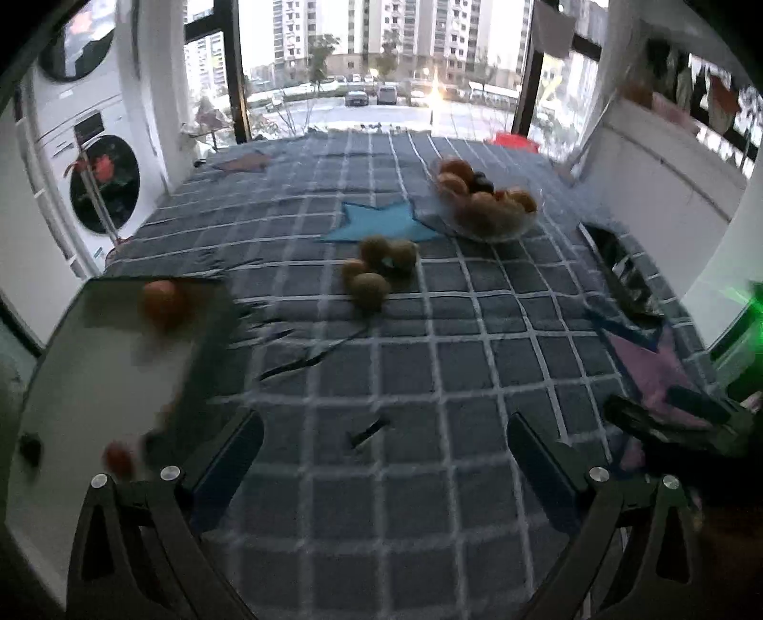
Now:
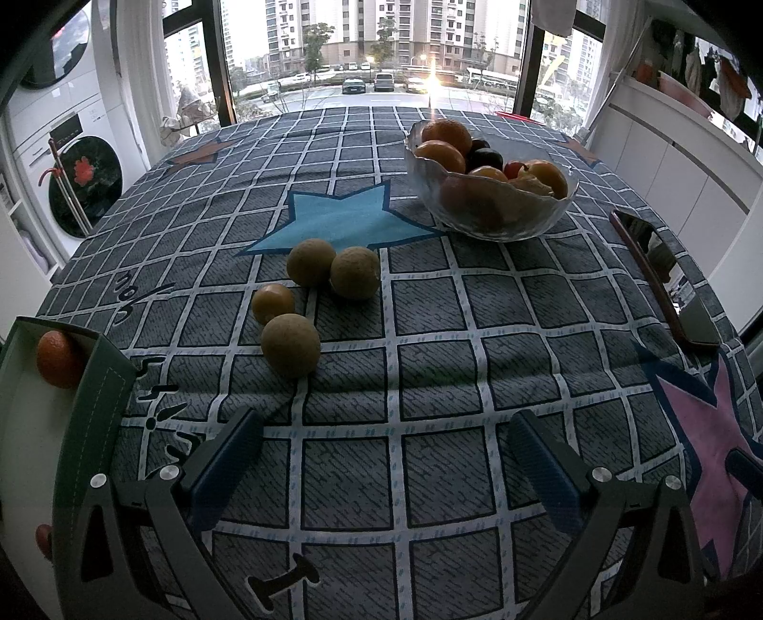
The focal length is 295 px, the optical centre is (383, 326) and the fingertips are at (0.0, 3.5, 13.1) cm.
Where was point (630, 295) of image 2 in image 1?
[582, 277]
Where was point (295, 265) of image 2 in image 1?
[365, 249]
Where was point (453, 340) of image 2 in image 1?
[460, 297]
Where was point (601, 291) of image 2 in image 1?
[559, 274]
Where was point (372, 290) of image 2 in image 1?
[411, 267]
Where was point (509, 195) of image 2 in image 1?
[496, 212]
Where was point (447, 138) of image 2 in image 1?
[456, 172]
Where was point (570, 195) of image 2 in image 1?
[540, 212]
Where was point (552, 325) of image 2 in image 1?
[523, 291]
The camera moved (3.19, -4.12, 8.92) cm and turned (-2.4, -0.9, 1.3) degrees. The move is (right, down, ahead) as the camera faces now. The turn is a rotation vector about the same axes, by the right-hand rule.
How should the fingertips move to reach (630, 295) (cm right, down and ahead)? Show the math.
Same point in image 1: (582, 277)
Lens distortion: too large to triangulate
Estimated depth ≈ 14.7 cm
Right of the camera ≈ 16.6 cm
Down from the camera ≈ -2.1 cm
From the fingertips = (right, down, depth) - fingertips = (16.6, -2.1, 14.7) - (0.0, 3.5, 13.1) = (16.6, -5.6, 1.6) cm
Would closing now pinch that exact spot? no
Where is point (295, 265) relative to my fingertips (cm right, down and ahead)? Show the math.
Same point in image 1: (365, 249)
Lens distortion: small
With the camera's turn undone = (365, 249) rotated by (2.4, 0.9, -1.3) degrees = (368, 236)
Shift in x = 368 - 295 = 73 px
Pixels from centre = 368 - 383 = -15 px
Depth = (focal length · move right - pixels from centre · move ahead) / shift = (295 · 3.19 - (-15) · 8.92) / 73 = (941.05 - (-133.8)) / 73 = 1074.85 / 73 = 14.7 cm
Right of the camera ≈ -4.7 cm
Down from the camera ≈ -3.2 cm
From the fingertips = (right, down, depth) - fingertips = (-4.7, -3.2, 14.7) - (0.0, 3.5, 13.1) = (-4.7, -6.7, 1.6) cm
Would closing now pinch that exact spot? no
